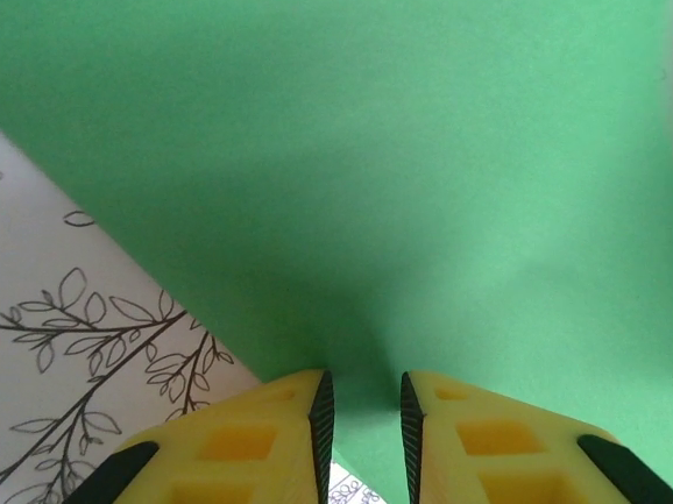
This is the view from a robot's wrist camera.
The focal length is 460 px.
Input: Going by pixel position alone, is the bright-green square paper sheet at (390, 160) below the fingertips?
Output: No.
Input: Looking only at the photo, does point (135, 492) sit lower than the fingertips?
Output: Yes.
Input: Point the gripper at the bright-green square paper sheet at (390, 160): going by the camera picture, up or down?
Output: Up.
